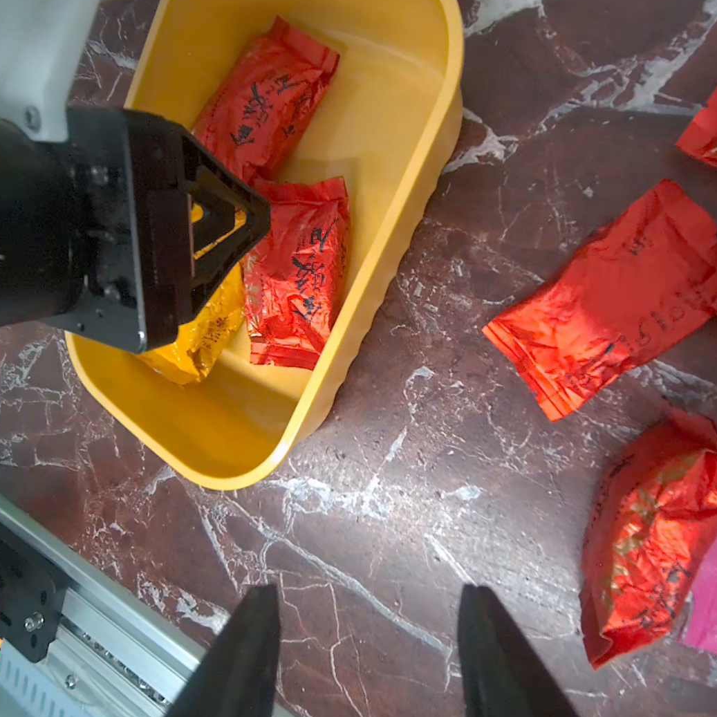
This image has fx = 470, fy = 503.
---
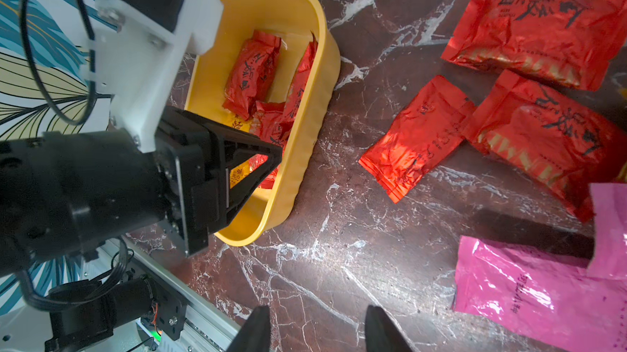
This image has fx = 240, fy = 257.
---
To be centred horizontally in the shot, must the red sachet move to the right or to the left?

left

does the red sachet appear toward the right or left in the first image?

right

